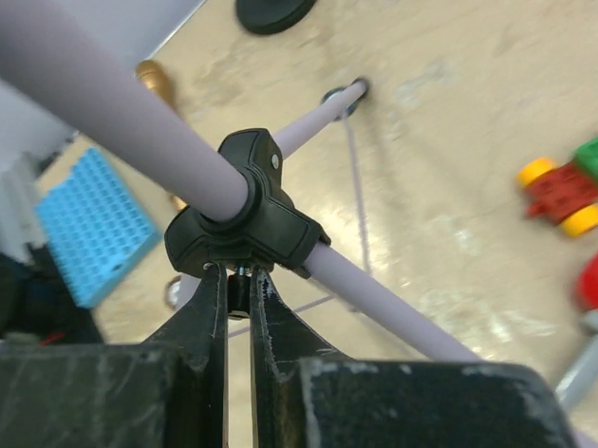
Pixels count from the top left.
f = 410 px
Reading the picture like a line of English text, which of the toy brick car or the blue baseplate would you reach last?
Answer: the toy brick car
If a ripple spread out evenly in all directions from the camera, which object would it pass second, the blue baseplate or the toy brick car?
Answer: the blue baseplate
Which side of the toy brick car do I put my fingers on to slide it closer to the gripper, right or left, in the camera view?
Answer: right
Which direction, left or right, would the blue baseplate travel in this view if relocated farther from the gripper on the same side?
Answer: left
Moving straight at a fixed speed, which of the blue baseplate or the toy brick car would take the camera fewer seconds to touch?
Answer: the toy brick car
